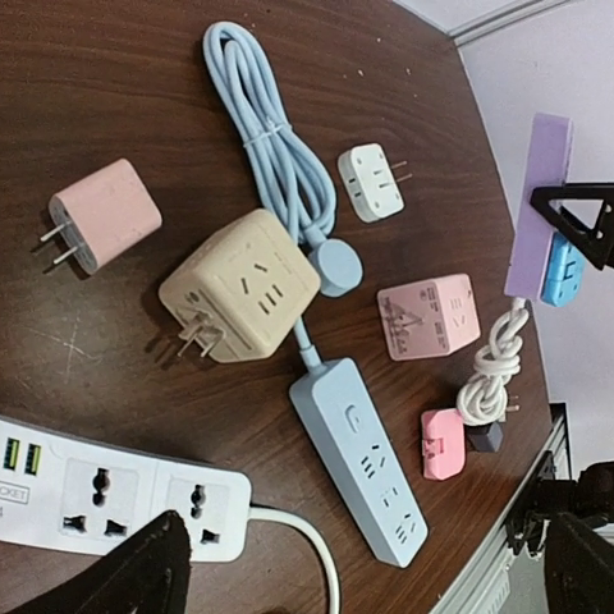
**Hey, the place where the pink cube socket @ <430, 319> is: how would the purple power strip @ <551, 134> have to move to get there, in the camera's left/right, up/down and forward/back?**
left by 9.8 cm, down by 14.7 cm and forward by 3.2 cm

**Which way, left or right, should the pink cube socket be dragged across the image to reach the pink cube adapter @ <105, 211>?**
left

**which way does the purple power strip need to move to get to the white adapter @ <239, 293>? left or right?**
left

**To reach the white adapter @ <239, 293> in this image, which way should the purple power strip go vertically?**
down

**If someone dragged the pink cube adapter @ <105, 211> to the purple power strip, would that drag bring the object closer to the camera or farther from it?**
farther

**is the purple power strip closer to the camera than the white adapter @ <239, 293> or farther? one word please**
farther

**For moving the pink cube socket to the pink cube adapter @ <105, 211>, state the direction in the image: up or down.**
up

